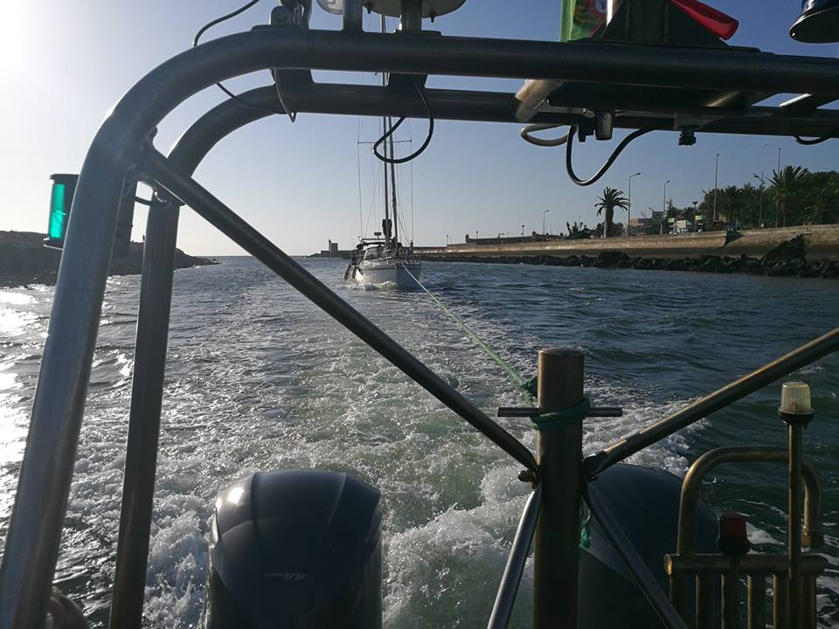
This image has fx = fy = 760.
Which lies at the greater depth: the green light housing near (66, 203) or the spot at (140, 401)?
the spot at (140, 401)
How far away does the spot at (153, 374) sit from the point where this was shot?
199.7 centimetres
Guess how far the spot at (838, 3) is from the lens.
198.7 centimetres
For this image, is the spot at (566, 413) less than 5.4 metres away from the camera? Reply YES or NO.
YES
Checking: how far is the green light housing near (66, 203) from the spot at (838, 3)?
198.1 centimetres
